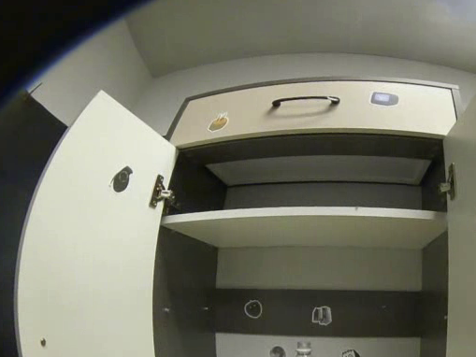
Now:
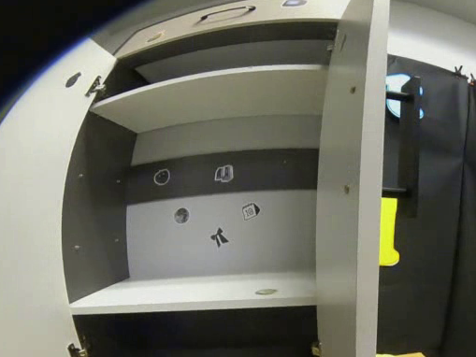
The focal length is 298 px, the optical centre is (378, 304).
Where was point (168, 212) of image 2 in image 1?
[263, 348]
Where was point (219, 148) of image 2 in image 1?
[314, 283]
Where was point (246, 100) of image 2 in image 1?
[345, 239]
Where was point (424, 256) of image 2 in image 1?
out of view
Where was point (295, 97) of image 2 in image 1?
[394, 234]
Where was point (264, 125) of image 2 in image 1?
[362, 262]
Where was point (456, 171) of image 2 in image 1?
out of view
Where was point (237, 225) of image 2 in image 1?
out of view
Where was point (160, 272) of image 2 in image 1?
out of view
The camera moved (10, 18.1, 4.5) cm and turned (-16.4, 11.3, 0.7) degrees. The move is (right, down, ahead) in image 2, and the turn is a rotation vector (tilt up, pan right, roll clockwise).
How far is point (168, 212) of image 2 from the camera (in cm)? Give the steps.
In image 1: (263, 348)
Lens distortion: too large to triangulate
Depth ≈ 52.6 cm
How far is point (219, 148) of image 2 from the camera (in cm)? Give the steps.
In image 1: (314, 283)
Lens distortion: too large to triangulate
Depth ≈ 51.7 cm
